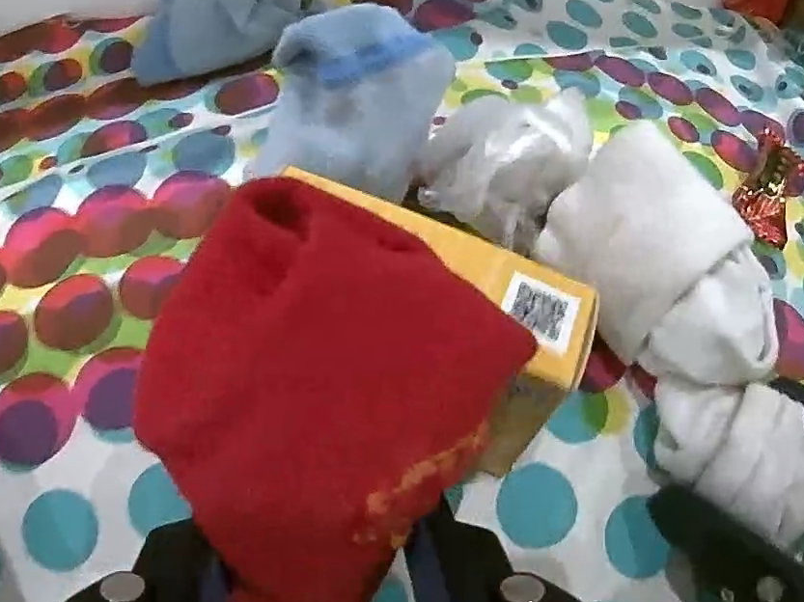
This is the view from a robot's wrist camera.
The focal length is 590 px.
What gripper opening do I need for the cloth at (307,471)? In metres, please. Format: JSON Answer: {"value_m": 0.053}
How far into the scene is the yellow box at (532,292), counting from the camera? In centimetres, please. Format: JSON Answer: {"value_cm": 12.7}
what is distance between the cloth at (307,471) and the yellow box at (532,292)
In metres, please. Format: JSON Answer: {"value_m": 0.071}
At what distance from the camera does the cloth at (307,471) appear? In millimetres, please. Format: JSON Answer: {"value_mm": 84}
